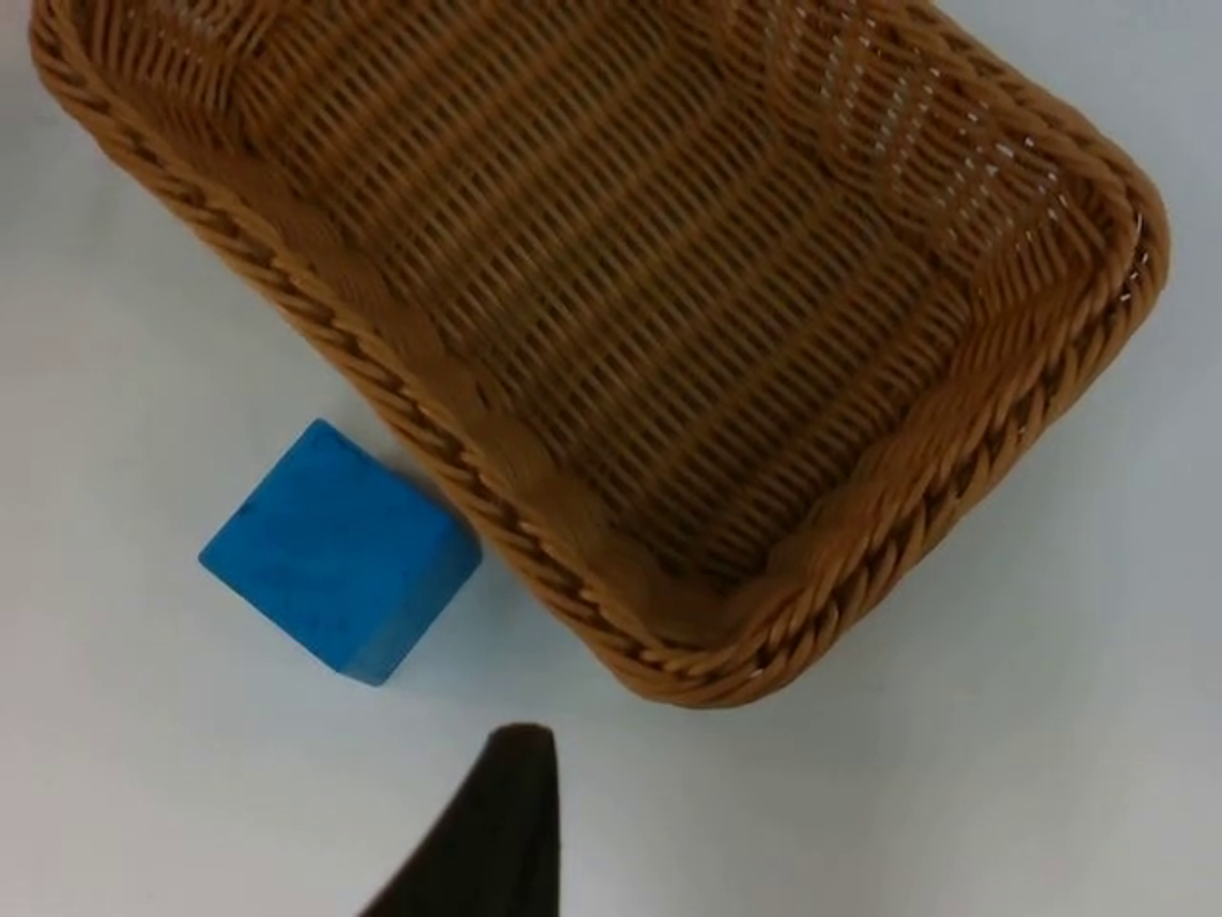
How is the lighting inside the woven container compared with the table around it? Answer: Darker and more shadowed
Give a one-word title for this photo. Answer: Basket
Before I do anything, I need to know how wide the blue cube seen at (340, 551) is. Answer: about 6.3 cm
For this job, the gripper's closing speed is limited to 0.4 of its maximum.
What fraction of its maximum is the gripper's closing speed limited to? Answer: 0.4 of maximum
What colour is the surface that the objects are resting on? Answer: White or pale grey
